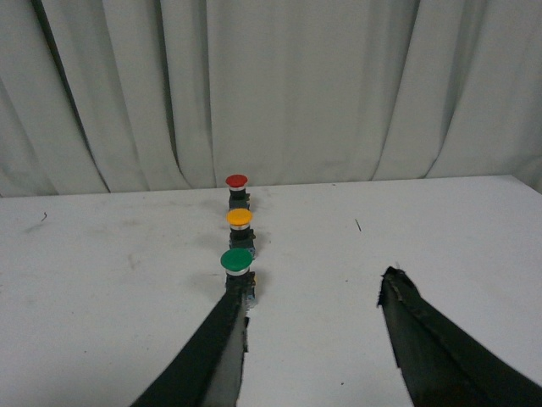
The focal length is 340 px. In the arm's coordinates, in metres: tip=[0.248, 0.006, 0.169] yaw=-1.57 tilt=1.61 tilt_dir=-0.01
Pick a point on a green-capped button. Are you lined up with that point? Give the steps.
Green-capped button: pixel (235, 260)
Where the gripper would land if lowered vertically: below the image
Offset right in the image ≈ -0.055 m
Offset up in the image ≈ 0.242 m
Image right, in the arm's axes = (cos(yaw), sin(yaw)) = (cos(-1.57), sin(-1.57)) = (0.001, -1.000)
Image up, in the arm's axes = (-sin(yaw), cos(yaw)) = (1.000, 0.001)
Move = offset right * image right + offset up * image up = -0.055 * (0.001, -1.000) + 0.242 * (1.000, 0.001) = (0.242, 0.055) m
Target = tip + move = (0.248, 0.006) + (0.242, 0.055) = (0.490, 0.061) m
Length of the move = sqrt(0.242^2 + 0.055^2) = 0.248 m
Lined up (within 0.02 m)? 0.248 >= 0.02, so no
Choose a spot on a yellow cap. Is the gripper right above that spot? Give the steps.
Yellow cap: pixel (240, 216)
Where the gripper would land if lowered vertically: below the image
Offset right in the image ≈ -0.058 m
Offset up in the image ≈ 0.339 m
Image right, in the arm's axes = (cos(yaw), sin(yaw)) = (cos(-1.57), sin(-1.57)) = (0.001, -1.000)
Image up, in the arm's axes = (-sin(yaw), cos(yaw)) = (1.000, 0.001)
Move = offset right * image right + offset up * image up = -0.058 * (0.001, -1.000) + 0.339 * (1.000, 0.001) = (0.339, 0.058) m
Target = tip + move = (0.248, 0.006) + (0.339, 0.058) = (0.587, 0.064) m
Length of the move = sqrt(0.339^2 + 0.058^2) = 0.344 m
Lined up (within 0.02 m)? 0.344 >= 0.02, so no
